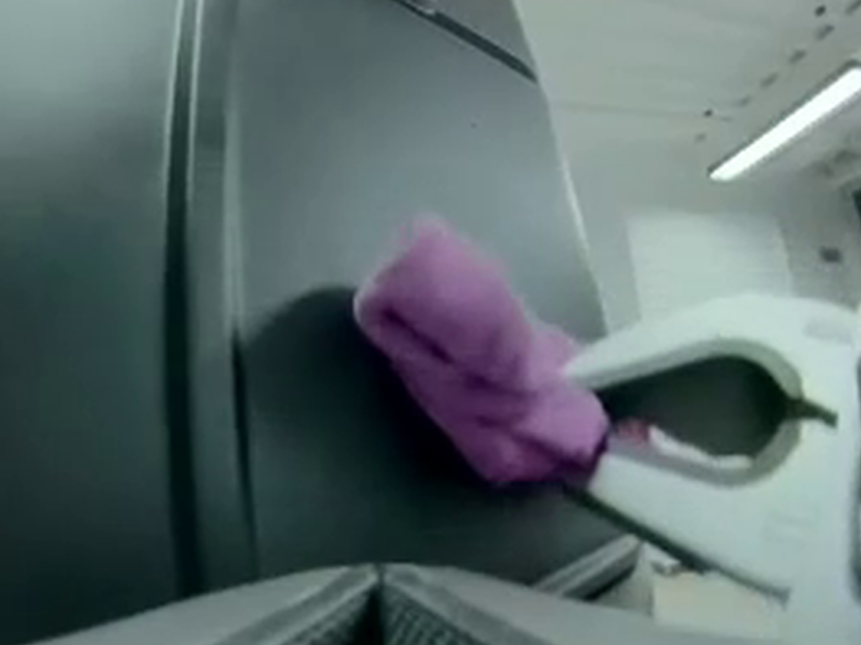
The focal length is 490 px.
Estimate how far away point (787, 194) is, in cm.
324.3
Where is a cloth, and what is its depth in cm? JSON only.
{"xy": [473, 351], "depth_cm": 14.7}
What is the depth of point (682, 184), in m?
3.186
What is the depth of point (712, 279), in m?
3.072
